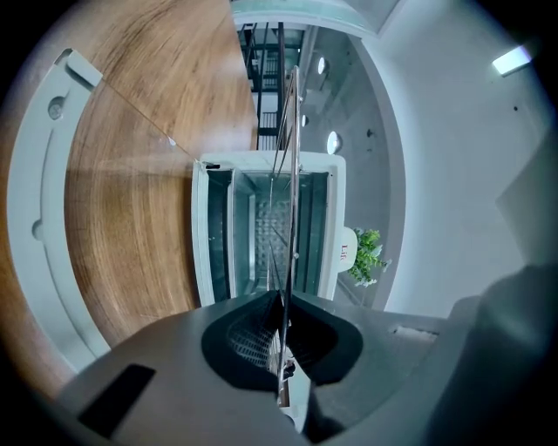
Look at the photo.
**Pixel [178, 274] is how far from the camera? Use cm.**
Approximately 18.1 cm.

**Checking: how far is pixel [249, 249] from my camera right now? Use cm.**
39.0 cm, roughly.

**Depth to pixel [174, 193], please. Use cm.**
About 17.4 cm from the camera.

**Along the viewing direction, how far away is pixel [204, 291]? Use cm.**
20.2 cm, roughly.

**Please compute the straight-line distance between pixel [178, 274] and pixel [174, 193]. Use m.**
My estimate is 0.133 m.

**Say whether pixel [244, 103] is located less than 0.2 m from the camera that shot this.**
no

